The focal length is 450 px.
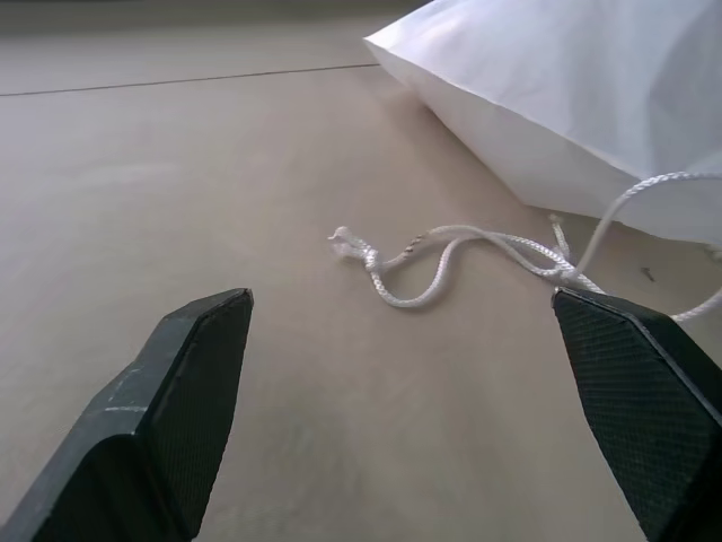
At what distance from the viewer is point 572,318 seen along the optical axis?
0.312ft

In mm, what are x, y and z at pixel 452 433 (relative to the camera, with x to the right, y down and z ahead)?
(26, 46, 127)

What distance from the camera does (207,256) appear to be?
0.15 metres

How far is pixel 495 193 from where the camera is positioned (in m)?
0.21

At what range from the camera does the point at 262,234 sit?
167 mm

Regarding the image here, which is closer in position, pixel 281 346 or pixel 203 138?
pixel 281 346

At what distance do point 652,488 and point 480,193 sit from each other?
161mm

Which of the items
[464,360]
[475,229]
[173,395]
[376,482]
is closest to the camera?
[173,395]

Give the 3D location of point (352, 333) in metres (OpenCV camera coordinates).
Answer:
(-0.002, 0.020, 0.145)

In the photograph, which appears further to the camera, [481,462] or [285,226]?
[285,226]

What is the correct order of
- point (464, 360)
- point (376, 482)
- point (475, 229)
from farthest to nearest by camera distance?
point (475, 229) > point (464, 360) > point (376, 482)

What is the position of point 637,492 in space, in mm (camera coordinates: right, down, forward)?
(44, 35, 70)

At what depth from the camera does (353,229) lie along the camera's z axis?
0.586 ft

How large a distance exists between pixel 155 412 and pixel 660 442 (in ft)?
0.24

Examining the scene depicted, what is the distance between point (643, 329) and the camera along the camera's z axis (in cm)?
7.3

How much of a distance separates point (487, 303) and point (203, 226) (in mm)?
109

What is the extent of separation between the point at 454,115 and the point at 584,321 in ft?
0.53

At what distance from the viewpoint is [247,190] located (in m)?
0.18

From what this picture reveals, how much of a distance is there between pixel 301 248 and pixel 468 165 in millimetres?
107

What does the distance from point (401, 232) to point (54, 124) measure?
15.5 centimetres

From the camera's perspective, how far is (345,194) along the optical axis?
0.19 metres

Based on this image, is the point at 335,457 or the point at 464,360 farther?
the point at 464,360

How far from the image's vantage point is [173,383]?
63 millimetres
